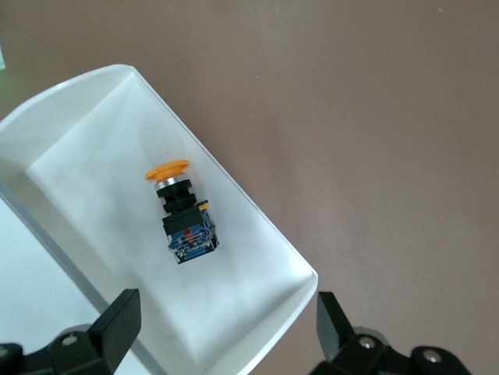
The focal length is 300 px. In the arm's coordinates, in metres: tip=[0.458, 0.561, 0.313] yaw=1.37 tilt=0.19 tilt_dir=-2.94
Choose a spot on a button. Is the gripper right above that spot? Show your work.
Button: pixel (182, 215)
Going straight down, the gripper lands at: (246, 263)
Offset right in the image ≈ -0.051 m
Offset up in the image ≈ 0.044 m
Image right, in the arm's axes = (cos(yaw), sin(yaw)) = (cos(1.37), sin(1.37)) = (0.199, 0.980)
Image up, in the arm's axes = (-sin(yaw), cos(yaw)) = (-0.980, 0.199)
Move = offset right * image right + offset up * image up = -0.051 * (0.199, 0.980) + 0.044 * (-0.980, 0.199) = (-0.053, -0.041) m
Target = tip + move = (0.458, 0.561) + (-0.053, -0.041) = (0.405, 0.520) m
Length of the move = sqrt((-0.053)^2 + (-0.041)^2) = 0.067 m
Lined up (within 0.02 m)? 0.067 >= 0.02, so no
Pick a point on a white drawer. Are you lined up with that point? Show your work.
White drawer: pixel (257, 234)
Going straight down, the gripper lands at: (246, 263)
Offset right in the image ≈ 0.010 m
Offset up in the image ≈ 0.026 m
Image right, in the arm's axes = (cos(yaw), sin(yaw)) = (cos(1.37), sin(1.37)) = (0.199, 0.980)
Image up, in the arm's axes = (-sin(yaw), cos(yaw)) = (-0.980, 0.199)
Move = offset right * image right + offset up * image up = 0.010 * (0.199, 0.980) + 0.026 * (-0.980, 0.199) = (-0.023, 0.015) m
Target = tip + move = (0.458, 0.561) + (-0.023, 0.015) = (0.435, 0.576) m
Length of the move = sqrt((-0.023)^2 + 0.015^2) = 0.027 m
Lined up (within 0.02 m)? 0.027 >= 0.02, so no
